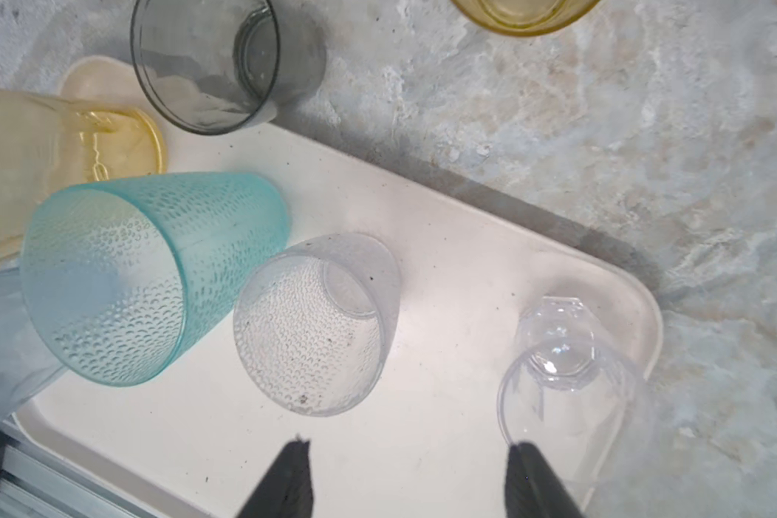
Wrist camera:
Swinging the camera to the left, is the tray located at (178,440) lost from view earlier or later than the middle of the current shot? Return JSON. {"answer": "later"}
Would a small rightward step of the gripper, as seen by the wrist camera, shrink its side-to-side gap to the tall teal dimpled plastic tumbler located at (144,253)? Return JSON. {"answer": "no"}
